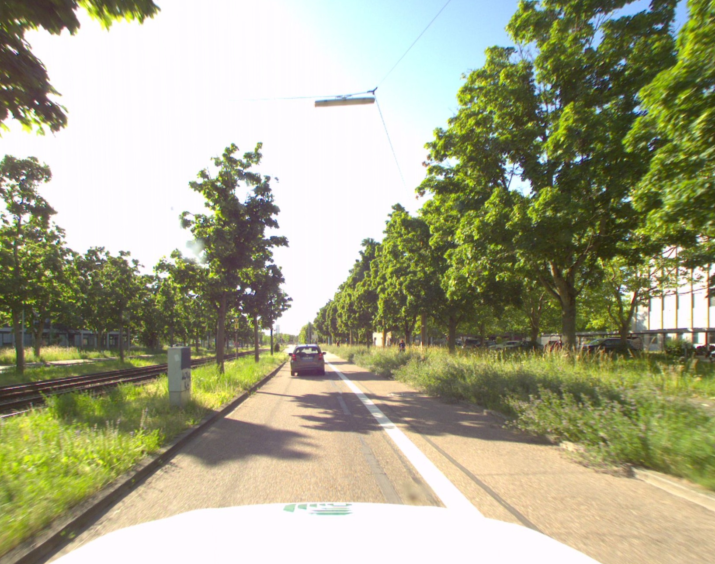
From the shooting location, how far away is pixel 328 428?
24.5 ft

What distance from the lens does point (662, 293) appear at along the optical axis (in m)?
34.8

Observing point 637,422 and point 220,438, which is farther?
point 220,438

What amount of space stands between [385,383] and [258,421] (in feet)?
26.5

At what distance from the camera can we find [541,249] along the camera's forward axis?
53.5 ft

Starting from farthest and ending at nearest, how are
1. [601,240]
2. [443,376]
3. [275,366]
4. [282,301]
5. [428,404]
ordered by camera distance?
1. [282,301]
2. [275,366]
3. [601,240]
4. [443,376]
5. [428,404]

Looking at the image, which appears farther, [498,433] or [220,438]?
[498,433]

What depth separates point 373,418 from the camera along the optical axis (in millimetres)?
8373

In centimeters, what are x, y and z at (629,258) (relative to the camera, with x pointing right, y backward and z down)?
(1004, -1738, -74)

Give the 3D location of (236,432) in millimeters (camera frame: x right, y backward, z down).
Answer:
(-2151, -7027, 2611)

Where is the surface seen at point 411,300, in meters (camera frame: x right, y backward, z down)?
(3.14, -26.54, 1.21)

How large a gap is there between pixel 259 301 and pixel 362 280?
88.7 feet

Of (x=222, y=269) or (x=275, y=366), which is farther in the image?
(x=275, y=366)

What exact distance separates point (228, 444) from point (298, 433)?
125cm

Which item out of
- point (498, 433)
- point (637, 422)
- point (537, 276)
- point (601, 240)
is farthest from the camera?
point (537, 276)

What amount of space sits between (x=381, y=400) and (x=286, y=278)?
15634mm

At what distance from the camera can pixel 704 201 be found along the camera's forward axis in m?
8.24

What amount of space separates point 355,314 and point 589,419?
149 feet

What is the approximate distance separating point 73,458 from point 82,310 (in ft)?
179

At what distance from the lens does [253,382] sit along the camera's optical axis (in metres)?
14.8

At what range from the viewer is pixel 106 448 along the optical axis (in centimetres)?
465

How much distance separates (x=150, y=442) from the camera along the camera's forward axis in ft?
17.3

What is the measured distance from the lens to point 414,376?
14.2m
